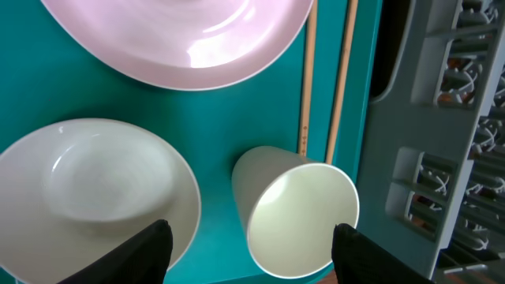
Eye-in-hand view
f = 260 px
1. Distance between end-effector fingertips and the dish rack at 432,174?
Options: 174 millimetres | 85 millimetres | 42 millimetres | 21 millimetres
174 millimetres
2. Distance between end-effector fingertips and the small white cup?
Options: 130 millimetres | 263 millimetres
130 millimetres
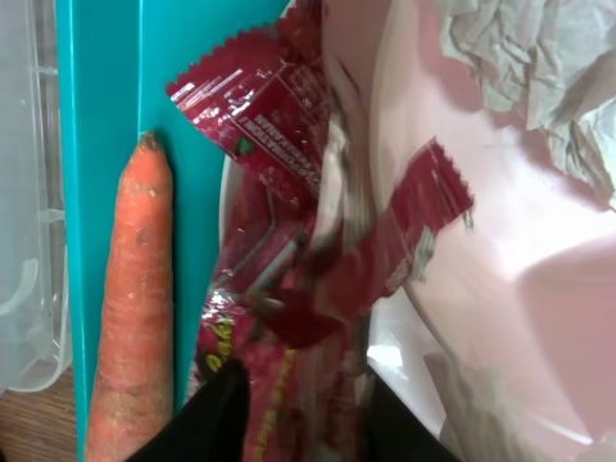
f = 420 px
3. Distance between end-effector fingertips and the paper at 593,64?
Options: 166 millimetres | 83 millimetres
83 millimetres
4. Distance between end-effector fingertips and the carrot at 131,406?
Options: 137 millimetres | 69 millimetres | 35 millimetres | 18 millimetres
69 millimetres
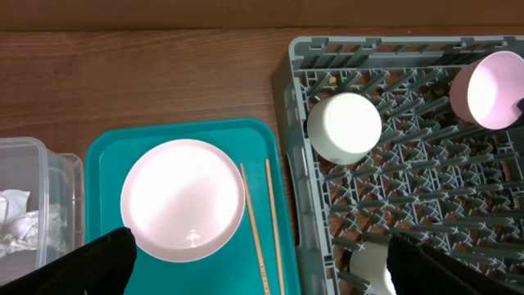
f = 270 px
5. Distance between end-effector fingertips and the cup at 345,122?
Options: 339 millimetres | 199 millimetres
339 millimetres
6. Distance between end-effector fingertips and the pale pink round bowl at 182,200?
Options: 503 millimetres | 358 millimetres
358 millimetres
